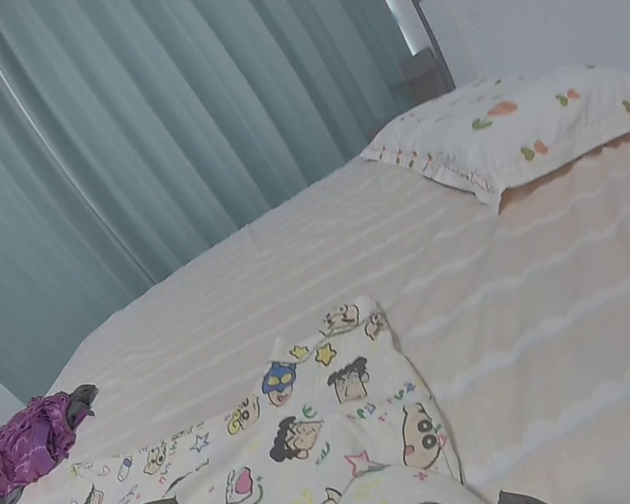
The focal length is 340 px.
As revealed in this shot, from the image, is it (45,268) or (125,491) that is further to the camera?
(45,268)

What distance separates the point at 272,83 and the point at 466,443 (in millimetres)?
1571

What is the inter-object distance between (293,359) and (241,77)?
1432 millimetres

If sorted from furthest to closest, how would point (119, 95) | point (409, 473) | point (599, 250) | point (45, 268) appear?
point (45, 268)
point (119, 95)
point (599, 250)
point (409, 473)

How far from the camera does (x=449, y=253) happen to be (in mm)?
398

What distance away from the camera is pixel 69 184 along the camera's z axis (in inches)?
59.41

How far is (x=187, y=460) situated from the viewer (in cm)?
31.4

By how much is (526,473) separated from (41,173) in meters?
2.085

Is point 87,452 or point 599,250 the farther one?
point 87,452

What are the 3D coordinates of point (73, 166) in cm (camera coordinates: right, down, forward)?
(-117.0, -47.1, 148.3)

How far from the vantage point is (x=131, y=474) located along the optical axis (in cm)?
34.2

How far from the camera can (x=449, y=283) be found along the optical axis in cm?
34.8

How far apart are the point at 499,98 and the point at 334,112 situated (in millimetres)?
1106

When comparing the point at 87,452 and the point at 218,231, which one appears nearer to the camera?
the point at 87,452

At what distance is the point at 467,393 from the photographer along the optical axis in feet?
0.736

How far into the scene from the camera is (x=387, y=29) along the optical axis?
4.763 ft

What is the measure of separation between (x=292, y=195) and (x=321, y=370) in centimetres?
135.5

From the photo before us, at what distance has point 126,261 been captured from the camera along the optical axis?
64.94 inches

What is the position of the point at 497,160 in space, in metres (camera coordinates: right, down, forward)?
(0.247, -0.136, 0.437)

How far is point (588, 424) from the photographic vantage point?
152 millimetres

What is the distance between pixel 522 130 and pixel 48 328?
7.846 feet

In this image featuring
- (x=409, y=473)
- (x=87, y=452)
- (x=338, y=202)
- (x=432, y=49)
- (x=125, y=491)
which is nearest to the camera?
(x=409, y=473)

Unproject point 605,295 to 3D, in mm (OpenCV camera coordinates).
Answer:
(240, 23, 224)
